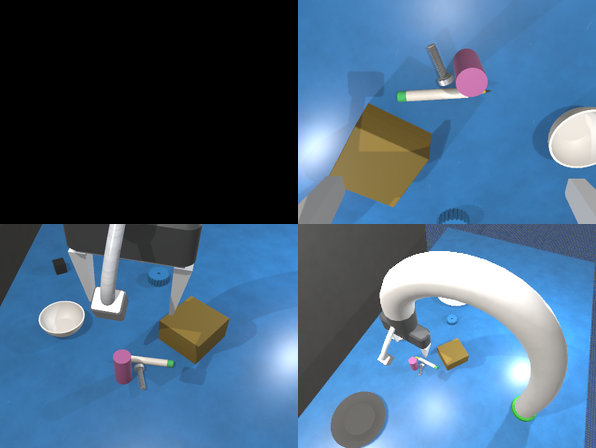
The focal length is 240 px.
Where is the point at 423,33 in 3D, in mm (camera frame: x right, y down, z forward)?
(-27, -89, 265)

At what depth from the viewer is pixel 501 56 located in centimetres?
28.0

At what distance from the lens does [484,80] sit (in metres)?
0.23

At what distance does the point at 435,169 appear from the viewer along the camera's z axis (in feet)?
1.22

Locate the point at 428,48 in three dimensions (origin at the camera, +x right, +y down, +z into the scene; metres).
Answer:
(-0.020, -0.071, 0.261)

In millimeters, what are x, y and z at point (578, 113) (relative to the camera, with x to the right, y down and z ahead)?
(155, 1, 283)

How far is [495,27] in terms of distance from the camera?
262 mm

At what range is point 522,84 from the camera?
0.30 metres

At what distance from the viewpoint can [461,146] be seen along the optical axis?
0.35 metres

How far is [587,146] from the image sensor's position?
335 mm

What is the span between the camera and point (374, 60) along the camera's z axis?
11.02 inches

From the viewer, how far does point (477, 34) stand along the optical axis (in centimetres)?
26.6
